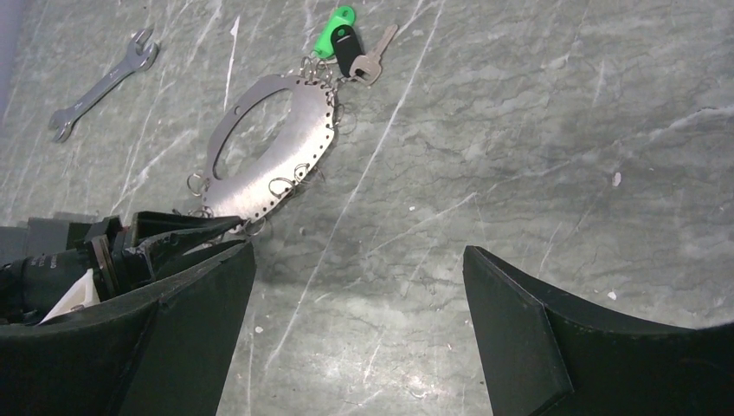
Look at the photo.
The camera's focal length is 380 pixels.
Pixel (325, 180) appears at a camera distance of 311 millimetres.
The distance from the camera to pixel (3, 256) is 492 millimetres.
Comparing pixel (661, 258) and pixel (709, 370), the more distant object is pixel (661, 258).
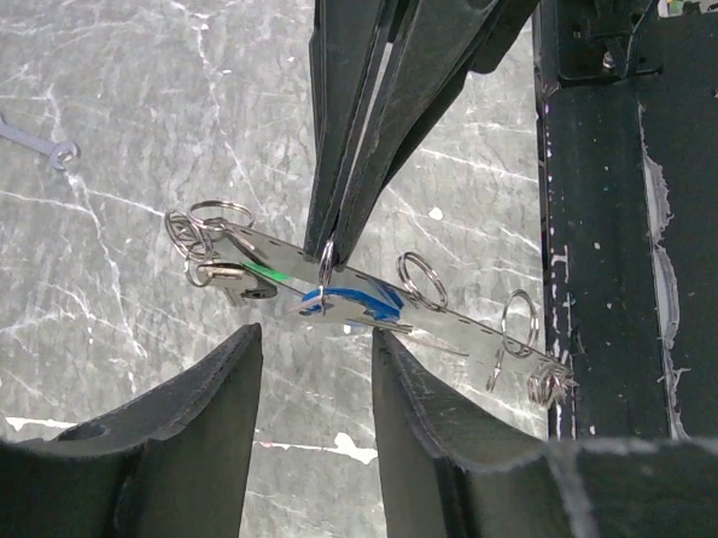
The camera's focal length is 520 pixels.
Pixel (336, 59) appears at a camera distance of 122 millimetres.
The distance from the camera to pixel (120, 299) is 439 millimetres.
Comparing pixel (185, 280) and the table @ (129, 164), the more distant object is the table @ (129, 164).
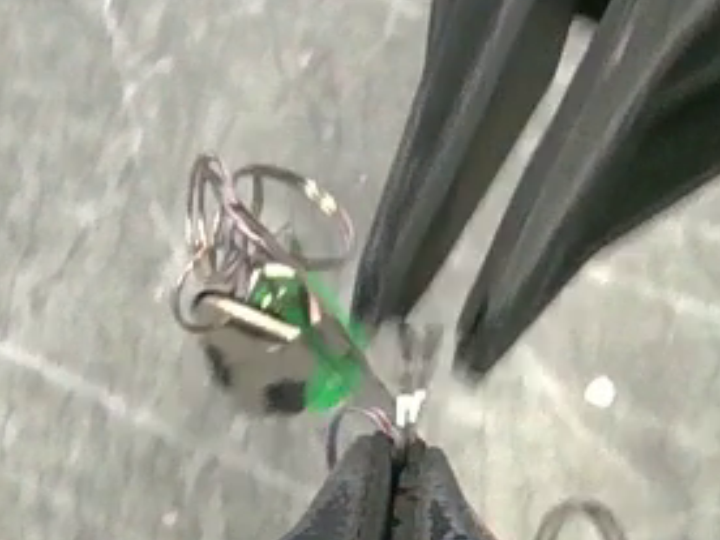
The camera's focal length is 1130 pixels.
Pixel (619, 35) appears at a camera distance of 129 millimetres.
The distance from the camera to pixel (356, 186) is 478 millimetres.
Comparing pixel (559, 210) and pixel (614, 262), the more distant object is pixel (614, 262).
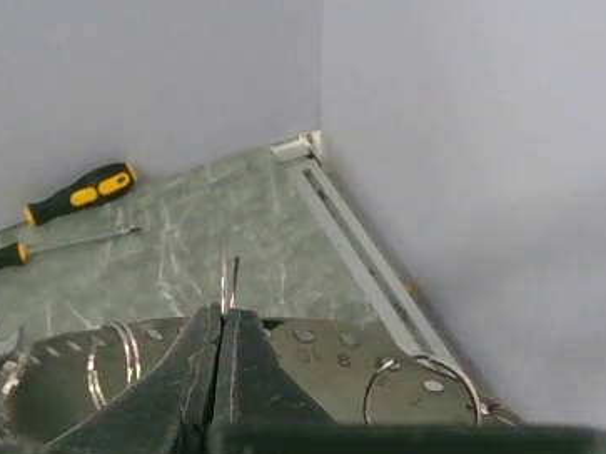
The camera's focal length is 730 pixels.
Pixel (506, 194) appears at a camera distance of 466 millimetres.
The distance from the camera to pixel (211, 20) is 589 millimetres.
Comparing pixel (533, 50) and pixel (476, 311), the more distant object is pixel (476, 311).
